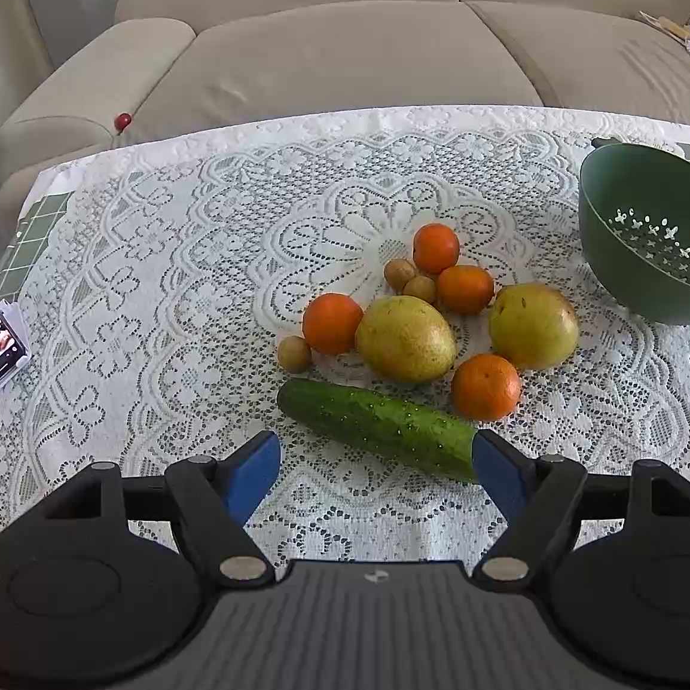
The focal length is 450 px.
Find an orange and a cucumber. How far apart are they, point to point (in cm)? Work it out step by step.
Orange: at (487, 387), depth: about 28.6 cm
Cucumber: at (427, 439), depth: about 26.7 cm
Difference in the image plane: about 5.1 cm
Depth difference = 28.6 - 26.7 = 1.9 cm
Total distance = sqrt(difference in the image plane^2 + depth difference^2) = sqrt(5.1^2 + 1.9^2) = 5.4 cm
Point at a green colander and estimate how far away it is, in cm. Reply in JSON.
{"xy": [673, 247], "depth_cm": 39.3}
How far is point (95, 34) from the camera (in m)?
1.09
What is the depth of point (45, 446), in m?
0.31
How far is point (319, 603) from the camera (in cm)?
5.4
